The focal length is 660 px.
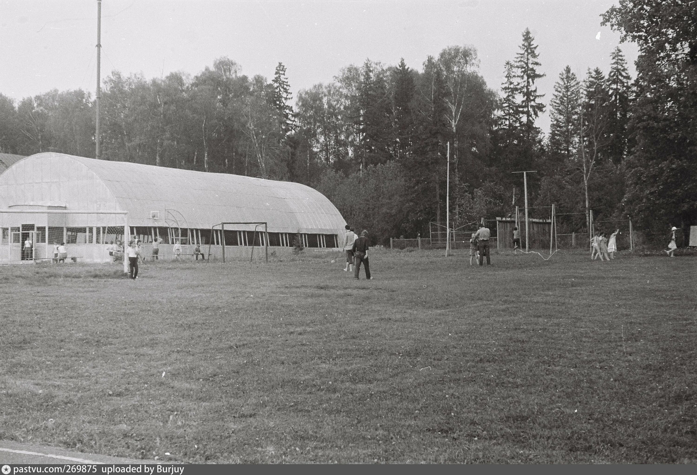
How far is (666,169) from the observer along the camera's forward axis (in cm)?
3297

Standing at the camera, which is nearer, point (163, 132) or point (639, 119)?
point (639, 119)

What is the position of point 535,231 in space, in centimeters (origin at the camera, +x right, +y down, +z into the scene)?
(1430, -44, 5084)

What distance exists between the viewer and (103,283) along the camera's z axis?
2338 cm

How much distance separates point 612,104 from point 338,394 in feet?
194

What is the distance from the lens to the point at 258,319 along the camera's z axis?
49.1ft

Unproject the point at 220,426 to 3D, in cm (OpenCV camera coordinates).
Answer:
(-163, 241, 846)

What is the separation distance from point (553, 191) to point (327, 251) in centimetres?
2435

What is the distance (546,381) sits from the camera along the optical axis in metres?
10.3

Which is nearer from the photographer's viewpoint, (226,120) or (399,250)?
(399,250)

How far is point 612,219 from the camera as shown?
1614 inches

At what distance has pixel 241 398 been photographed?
9.62m

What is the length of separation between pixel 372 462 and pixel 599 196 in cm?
5675

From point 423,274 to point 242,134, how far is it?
180ft

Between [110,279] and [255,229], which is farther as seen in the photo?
[255,229]

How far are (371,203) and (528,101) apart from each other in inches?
915

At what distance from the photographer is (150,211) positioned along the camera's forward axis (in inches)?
1668

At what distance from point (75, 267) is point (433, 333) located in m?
21.8

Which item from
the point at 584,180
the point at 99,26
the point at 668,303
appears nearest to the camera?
the point at 668,303

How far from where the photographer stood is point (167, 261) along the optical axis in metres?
37.2

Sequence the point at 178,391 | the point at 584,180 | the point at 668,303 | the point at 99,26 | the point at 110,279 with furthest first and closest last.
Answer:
the point at 584,180, the point at 99,26, the point at 110,279, the point at 668,303, the point at 178,391

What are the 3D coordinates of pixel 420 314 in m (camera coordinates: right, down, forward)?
(1.69, 1.80, 15.47)

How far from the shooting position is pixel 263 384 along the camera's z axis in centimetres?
1022
